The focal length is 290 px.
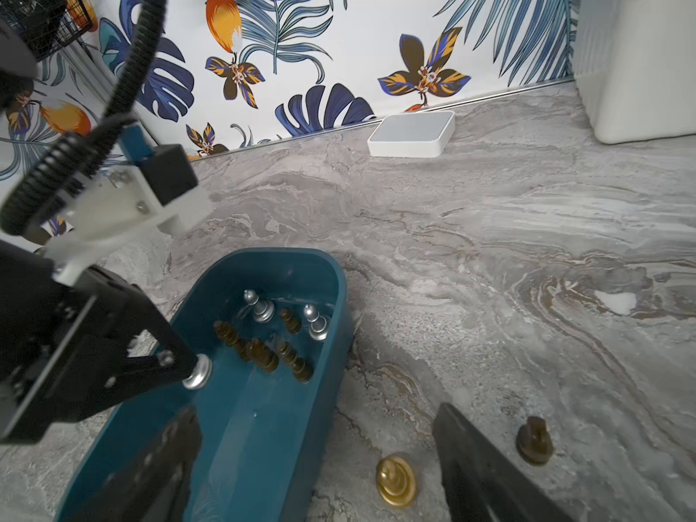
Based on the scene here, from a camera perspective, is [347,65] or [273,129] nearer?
[347,65]

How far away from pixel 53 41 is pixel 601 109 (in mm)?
867

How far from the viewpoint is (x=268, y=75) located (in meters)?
0.545

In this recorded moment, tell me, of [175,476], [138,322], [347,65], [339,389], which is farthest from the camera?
[347,65]

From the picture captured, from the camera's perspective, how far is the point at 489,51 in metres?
0.442

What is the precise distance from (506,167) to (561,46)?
21.2 cm

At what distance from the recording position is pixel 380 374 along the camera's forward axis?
24.3 centimetres

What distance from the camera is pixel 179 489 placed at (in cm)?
7.9

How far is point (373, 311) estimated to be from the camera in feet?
0.925

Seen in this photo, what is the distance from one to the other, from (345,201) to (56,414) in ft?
1.118

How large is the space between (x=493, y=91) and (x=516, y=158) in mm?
186

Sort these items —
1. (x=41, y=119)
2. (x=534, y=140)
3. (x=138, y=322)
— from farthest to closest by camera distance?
(x=41, y=119)
(x=534, y=140)
(x=138, y=322)

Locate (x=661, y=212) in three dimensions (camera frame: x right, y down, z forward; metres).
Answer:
(0.252, -0.037, 0.264)

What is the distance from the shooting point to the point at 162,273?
426 millimetres

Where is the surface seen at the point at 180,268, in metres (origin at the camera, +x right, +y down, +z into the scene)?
(-0.257, 0.010, 0.422)

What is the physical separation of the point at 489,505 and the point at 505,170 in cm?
34.1

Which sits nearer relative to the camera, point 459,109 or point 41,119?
point 459,109

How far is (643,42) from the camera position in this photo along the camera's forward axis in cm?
24.6

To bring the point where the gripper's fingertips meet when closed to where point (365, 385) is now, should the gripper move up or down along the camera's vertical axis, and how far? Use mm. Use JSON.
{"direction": "down", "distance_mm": 45}

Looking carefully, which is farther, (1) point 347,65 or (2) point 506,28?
(1) point 347,65

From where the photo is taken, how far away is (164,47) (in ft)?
1.813

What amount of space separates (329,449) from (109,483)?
0.184 meters

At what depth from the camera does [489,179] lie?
34.5 cm

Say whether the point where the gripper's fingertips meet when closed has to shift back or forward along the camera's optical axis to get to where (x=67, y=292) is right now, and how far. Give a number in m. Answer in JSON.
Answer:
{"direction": "forward", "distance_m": 0.035}

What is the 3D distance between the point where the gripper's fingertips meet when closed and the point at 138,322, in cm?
11.7

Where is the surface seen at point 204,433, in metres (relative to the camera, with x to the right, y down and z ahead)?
(-0.127, 0.141, 0.247)

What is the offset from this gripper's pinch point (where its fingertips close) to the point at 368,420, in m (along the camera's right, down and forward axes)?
(0.023, 0.063, 0.128)
